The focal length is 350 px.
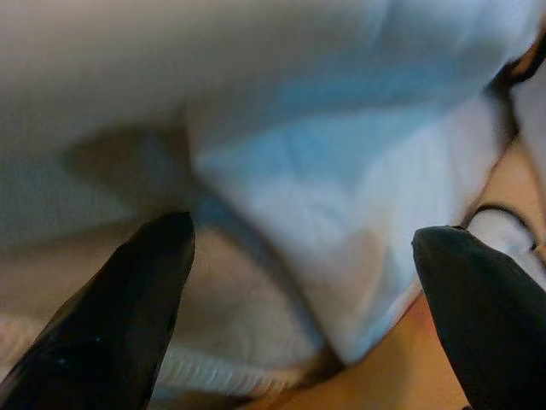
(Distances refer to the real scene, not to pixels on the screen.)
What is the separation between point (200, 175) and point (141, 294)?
0.034m

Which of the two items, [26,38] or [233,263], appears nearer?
[26,38]

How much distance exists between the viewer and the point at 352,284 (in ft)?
0.382

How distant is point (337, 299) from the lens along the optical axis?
0.116 m

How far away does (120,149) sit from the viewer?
85mm

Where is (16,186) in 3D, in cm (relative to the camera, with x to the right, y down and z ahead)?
(-6.1, -0.4, 8.0)

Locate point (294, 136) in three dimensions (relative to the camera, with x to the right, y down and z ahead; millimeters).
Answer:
(4, -18, 91)

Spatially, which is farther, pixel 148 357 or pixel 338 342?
pixel 338 342

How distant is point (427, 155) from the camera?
0.486ft

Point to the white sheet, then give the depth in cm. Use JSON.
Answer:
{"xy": [340, 248], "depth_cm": 11.2}

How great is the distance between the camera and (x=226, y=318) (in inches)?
4.50

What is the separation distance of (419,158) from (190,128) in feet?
0.333

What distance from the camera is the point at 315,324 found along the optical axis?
0.121 m

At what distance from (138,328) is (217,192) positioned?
38 mm

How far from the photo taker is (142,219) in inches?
3.77

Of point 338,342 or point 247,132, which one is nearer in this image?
point 247,132

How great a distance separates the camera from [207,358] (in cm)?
11.3
